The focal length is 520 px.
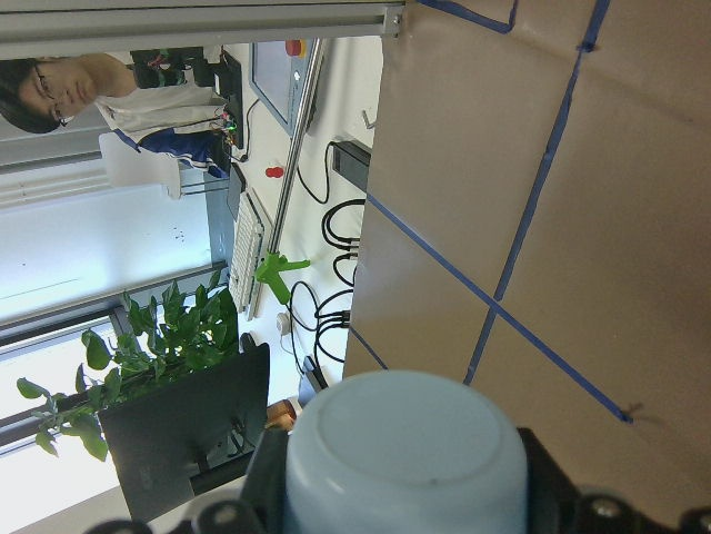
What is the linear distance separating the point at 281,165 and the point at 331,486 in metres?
0.97

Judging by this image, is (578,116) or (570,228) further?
(570,228)

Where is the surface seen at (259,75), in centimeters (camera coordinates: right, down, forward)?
(-18.4, -35.8, 96.5)

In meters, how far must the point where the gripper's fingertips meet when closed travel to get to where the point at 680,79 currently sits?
0.31

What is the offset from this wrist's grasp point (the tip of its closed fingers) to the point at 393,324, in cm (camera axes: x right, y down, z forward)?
(3.8, 2.1, 54.9)

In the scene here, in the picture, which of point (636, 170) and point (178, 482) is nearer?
point (636, 170)

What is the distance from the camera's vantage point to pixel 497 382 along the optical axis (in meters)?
0.56

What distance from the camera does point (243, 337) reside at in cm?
157.8

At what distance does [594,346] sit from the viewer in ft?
1.45

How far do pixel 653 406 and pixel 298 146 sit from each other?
61.7cm

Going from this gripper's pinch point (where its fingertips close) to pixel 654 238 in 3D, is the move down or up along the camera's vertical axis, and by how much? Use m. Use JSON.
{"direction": "up", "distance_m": 0.078}

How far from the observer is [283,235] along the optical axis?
44.81 inches

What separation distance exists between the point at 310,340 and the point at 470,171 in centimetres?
73.5

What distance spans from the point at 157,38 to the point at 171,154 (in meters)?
1.21

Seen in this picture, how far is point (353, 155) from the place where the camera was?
2.534 ft

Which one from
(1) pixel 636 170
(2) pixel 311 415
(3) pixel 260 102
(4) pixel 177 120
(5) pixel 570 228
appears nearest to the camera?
(2) pixel 311 415

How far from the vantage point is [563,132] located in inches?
16.20

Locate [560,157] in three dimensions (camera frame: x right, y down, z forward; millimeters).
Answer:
(165, -89, 420)

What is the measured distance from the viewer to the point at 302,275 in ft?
3.62

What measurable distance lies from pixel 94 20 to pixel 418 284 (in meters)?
0.42

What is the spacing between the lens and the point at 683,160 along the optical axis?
0.34m

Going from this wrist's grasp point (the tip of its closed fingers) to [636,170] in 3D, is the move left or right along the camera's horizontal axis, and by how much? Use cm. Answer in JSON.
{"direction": "right", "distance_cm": 18.8}

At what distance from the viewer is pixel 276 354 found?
54.93 inches

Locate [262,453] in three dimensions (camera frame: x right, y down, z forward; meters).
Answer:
(-0.025, 0.049, 0.137)

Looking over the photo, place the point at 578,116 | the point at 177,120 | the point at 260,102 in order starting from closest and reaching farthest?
the point at 578,116
the point at 260,102
the point at 177,120

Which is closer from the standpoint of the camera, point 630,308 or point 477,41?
point 630,308

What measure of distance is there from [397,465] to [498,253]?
1.387 feet
